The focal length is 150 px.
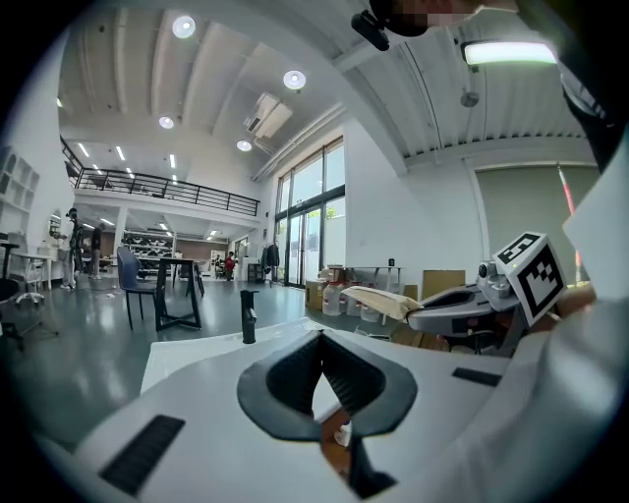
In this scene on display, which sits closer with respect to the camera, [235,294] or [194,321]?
[194,321]

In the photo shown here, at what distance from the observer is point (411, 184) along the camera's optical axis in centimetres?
207.3

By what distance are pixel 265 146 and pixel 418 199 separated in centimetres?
532.4

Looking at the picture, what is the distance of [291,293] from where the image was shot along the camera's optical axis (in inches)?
149.96

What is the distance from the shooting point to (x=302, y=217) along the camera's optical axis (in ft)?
14.64

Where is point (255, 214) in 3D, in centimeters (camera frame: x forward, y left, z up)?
(612.3, 271.5, 178.6)

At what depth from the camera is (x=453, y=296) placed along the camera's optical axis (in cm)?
15.7

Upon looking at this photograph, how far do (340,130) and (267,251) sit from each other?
4247 millimetres

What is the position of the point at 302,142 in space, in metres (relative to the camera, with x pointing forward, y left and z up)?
(4.225, 0.487, 3.733)

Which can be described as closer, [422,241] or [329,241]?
[422,241]

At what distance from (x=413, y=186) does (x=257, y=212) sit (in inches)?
232.93

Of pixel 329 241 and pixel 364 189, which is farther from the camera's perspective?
pixel 329 241

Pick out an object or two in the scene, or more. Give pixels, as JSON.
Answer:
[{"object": "chair", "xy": [132, 283]}, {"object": "dark table", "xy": [178, 285]}]

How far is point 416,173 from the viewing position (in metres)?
2.00

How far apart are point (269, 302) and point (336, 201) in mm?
2825

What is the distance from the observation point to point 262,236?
570.7 cm

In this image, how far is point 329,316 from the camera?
2.11 m

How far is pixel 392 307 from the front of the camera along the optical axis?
0.19m
